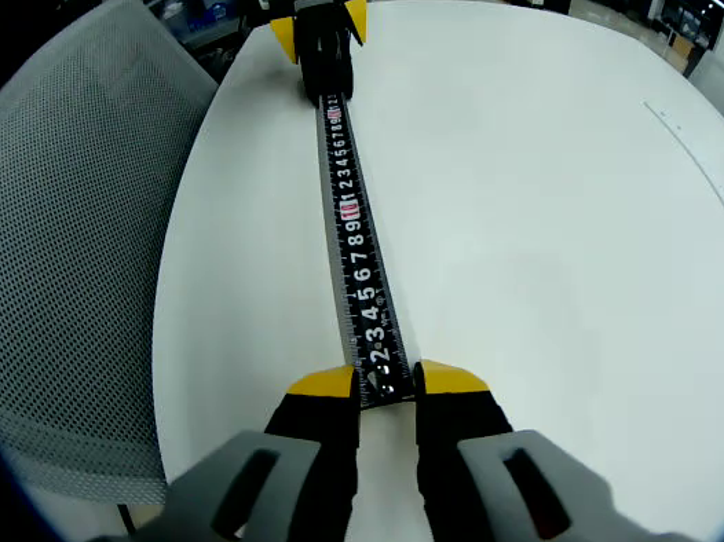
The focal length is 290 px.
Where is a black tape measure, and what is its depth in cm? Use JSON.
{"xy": [365, 308], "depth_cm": 12.8}
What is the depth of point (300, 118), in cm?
23.6
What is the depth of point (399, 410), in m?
0.11
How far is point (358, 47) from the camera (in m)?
0.32
